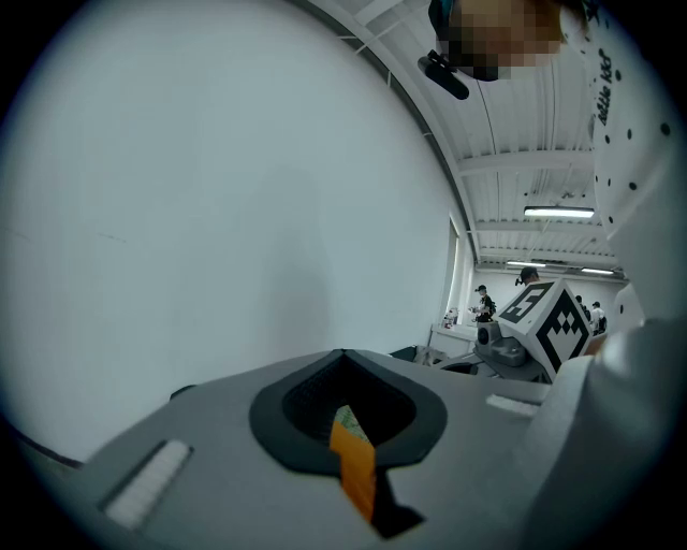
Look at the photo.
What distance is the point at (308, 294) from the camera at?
56.6 centimetres.
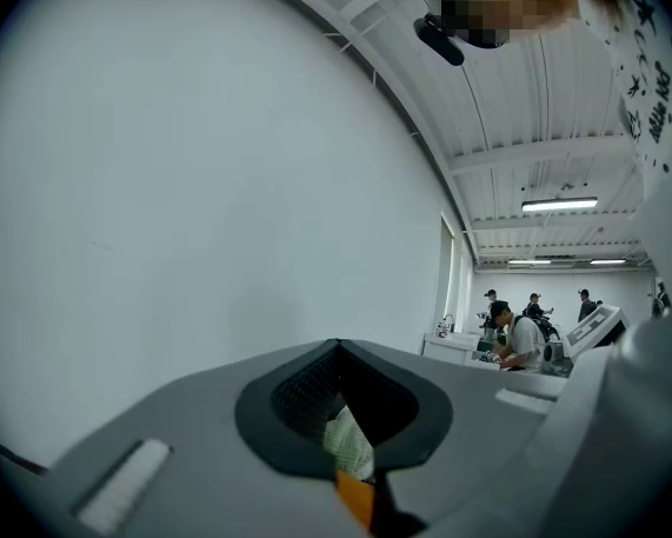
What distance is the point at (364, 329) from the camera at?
94.9 centimetres.
